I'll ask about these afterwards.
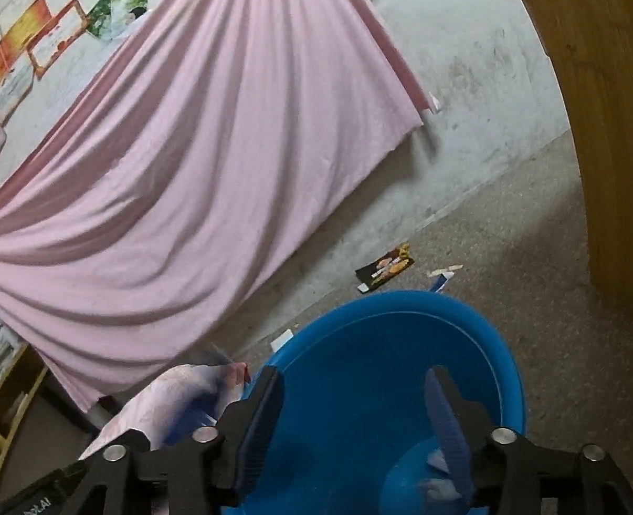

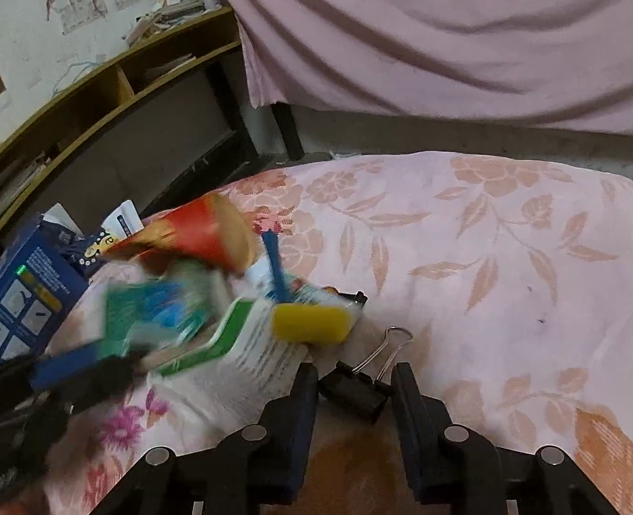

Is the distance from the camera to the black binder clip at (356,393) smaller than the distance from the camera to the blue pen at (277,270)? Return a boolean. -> True
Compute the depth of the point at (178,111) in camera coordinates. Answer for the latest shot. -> About 114.2 cm
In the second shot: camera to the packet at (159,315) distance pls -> About 14.8 cm
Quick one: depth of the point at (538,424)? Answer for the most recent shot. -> About 8.0 cm
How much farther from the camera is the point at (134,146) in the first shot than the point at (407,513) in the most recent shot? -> 80.4 cm
